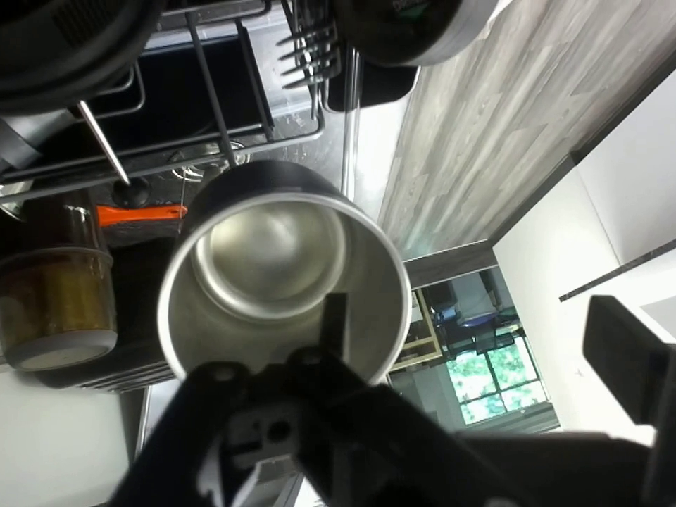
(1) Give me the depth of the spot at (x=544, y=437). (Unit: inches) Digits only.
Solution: 3.7
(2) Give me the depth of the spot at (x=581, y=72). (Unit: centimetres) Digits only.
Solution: 239.7
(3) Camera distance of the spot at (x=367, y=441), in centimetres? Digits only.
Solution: 8.8
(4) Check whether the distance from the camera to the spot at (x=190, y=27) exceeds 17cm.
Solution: yes
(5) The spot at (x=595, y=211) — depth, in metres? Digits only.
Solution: 3.193
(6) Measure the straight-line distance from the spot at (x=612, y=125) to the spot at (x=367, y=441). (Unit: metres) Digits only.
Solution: 3.375
